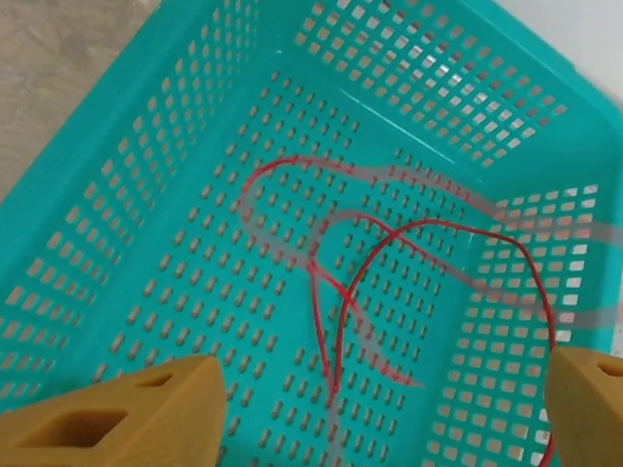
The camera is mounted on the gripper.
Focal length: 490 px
tip-to-teal basket seen at 315,35 offset: Left by 1.6 inches, up by 1.0 inches, forward by 10.0 inches
